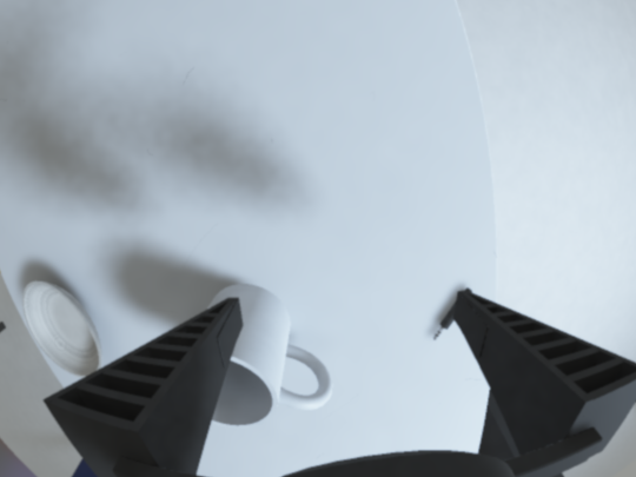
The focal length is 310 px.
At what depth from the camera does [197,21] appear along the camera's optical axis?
16.6 cm

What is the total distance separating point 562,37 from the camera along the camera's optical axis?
69.6 centimetres

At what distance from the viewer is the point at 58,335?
0.808 ft

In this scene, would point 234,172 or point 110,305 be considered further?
point 110,305

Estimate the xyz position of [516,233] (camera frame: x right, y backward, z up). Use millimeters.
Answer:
(683, -930, 15)

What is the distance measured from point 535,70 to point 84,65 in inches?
45.17

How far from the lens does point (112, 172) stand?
19.9 cm

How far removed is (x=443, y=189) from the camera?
201mm

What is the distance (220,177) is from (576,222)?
1.27 m

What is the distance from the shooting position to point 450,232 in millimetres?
211

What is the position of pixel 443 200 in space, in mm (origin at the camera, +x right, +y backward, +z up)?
(87, -204, 26)

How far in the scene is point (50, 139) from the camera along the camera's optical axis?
189 mm

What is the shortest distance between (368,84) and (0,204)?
0.37 metres

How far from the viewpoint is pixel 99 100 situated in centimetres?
18.2

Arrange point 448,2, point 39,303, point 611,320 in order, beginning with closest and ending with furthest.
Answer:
point 448,2 < point 39,303 < point 611,320

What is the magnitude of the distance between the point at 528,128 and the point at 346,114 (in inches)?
37.68
